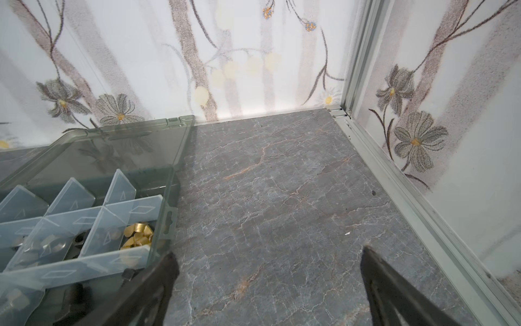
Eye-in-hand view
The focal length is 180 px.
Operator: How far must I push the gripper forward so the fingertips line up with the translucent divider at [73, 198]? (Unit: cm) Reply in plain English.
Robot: Around 16.0 cm to go.
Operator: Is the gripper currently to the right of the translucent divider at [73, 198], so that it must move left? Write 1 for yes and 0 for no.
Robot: 1
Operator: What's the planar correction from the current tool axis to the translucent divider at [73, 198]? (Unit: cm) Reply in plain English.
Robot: It's 29.8 cm left and 8.8 cm down.
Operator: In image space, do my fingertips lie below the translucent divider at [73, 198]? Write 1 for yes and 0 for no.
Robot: 1.
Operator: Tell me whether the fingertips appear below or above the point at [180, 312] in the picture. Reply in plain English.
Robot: The fingertips appear above the point at [180, 312] in the picture.
